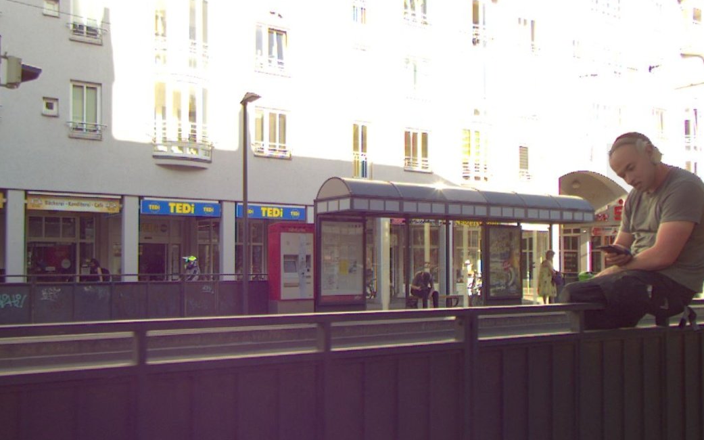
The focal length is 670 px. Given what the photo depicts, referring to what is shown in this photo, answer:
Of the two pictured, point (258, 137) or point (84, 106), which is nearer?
point (84, 106)

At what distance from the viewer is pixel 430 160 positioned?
27.2 meters

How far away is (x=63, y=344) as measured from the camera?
9549mm

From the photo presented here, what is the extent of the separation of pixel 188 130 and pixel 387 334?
1031 centimetres

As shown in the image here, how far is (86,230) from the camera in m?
23.4

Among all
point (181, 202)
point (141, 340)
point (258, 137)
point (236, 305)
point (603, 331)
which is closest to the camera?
point (603, 331)

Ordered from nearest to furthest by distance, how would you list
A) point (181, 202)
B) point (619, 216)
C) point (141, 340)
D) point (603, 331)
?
point (603, 331) → point (619, 216) → point (141, 340) → point (181, 202)

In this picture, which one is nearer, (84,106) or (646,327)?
(646,327)

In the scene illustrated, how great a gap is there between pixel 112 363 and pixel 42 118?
36.5ft

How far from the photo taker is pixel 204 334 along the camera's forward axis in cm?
1090

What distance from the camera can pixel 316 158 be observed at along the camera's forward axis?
23.7 m

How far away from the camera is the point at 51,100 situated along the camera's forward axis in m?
18.3

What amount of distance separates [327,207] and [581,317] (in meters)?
11.0

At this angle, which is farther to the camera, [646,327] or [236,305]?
[236,305]

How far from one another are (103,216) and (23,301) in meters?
11.2

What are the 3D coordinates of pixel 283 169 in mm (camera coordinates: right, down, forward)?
(-2395, -1662, 22911)

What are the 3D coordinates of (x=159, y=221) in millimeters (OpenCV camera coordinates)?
(-6950, 48, 23488)

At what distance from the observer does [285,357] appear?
33.6ft

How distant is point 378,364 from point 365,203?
500 centimetres

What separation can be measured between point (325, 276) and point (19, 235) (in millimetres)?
9027

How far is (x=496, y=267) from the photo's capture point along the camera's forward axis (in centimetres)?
1799

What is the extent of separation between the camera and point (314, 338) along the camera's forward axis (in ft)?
39.5

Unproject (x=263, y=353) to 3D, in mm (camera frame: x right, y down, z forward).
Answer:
(-1467, 2105, 10824)
